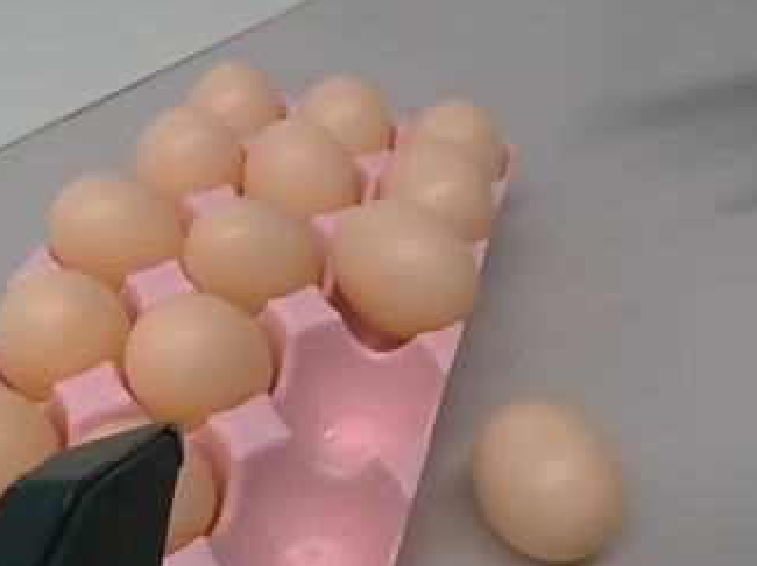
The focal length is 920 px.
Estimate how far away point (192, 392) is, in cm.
23.4
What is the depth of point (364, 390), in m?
0.269
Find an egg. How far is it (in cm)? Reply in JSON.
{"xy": [546, 476], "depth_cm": 23.0}
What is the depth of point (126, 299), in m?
0.272
